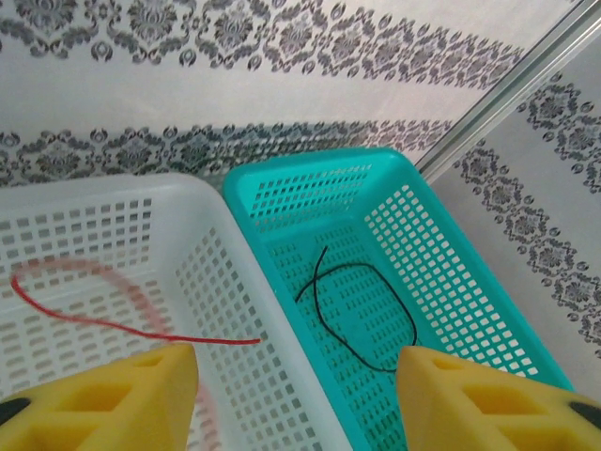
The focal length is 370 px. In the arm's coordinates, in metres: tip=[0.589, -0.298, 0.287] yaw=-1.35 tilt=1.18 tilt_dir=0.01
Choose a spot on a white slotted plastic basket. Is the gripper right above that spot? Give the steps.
White slotted plastic basket: at (163, 229)
Spot straight below the gripper: below the image
Error right in the image ≈ -0.034 m
Error up in the image ≈ 0.167 m
Image right, in the arm's axes = (cos(yaw), sin(yaw)) = (cos(-1.35), sin(-1.35)) = (0.219, -0.976)
Image up, in the arm's axes = (-sin(yaw), cos(yaw)) = (0.976, 0.219)
Move = error right × image right + error up × image up = -0.034 × (0.219, -0.976) + 0.167 × (0.976, 0.219) = (0.156, 0.070) m
New position = tip + move = (0.589, -0.298) + (0.156, 0.070) = (0.745, -0.228) m
Distance to move = √(0.156² + 0.070²) = 0.171 m
Lined up (within 0.02 m)? 0.171 ≥ 0.02, so no
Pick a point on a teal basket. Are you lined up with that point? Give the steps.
Teal basket: at (362, 202)
Spot straight below the gripper: below the image
Error right in the image ≈ 0.199 m
Error up in the image ≈ 0.305 m
Image right, in the arm's axes = (cos(yaw), sin(yaw)) = (cos(-1.35), sin(-1.35)) = (0.219, -0.976)
Image up, in the arm's axes = (-sin(yaw), cos(yaw)) = (0.976, 0.219)
Move = error right × image right + error up × image up = 0.199 × (0.219, -0.976) + 0.305 × (0.976, 0.219) = (0.341, -0.127) m
New position = tip + move = (0.589, -0.298) + (0.341, -0.127) = (0.930, -0.425) m
Distance to move = √(0.341² + (-0.127)²) = 0.364 m
Lined up (within 0.02 m)? 0.364 ≥ 0.02, so no
